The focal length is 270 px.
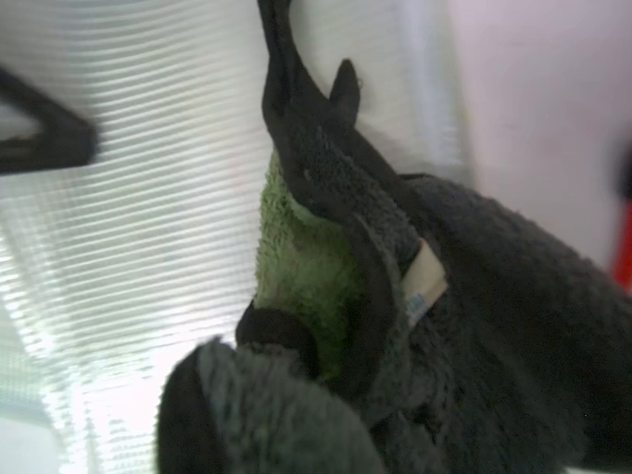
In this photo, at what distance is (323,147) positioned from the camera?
92 mm

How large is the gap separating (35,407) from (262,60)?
0.169m

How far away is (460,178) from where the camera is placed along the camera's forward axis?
0.352 ft

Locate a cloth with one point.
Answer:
(492,307)

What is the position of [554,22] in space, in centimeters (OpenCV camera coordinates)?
(8.7, -7.4, 10.5)

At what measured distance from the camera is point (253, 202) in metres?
0.106

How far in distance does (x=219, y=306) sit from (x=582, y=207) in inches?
5.74

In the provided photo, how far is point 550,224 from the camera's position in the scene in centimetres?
11.0

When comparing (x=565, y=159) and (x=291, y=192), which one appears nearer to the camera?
(x=291, y=192)

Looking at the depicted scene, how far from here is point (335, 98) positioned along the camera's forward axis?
10.2 cm

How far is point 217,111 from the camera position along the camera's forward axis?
0.104 meters

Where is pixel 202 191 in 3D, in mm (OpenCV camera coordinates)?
(-47, -17, 106)

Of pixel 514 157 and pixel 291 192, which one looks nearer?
pixel 291 192

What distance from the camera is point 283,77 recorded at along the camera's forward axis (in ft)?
0.319

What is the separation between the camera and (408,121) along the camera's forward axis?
4.14 inches

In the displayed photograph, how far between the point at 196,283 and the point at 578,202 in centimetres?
15.3
